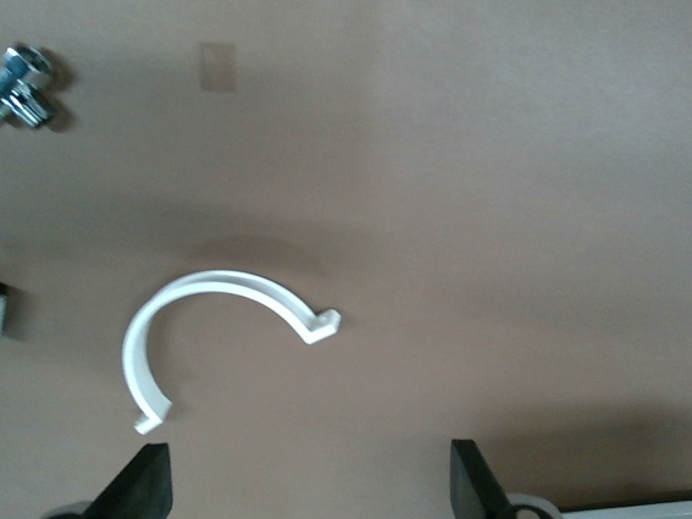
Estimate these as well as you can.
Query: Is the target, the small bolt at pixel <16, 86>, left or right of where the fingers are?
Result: Left
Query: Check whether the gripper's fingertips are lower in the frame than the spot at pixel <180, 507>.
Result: No
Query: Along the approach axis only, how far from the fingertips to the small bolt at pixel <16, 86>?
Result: 148 mm
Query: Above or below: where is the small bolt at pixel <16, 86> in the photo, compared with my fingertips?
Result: Above
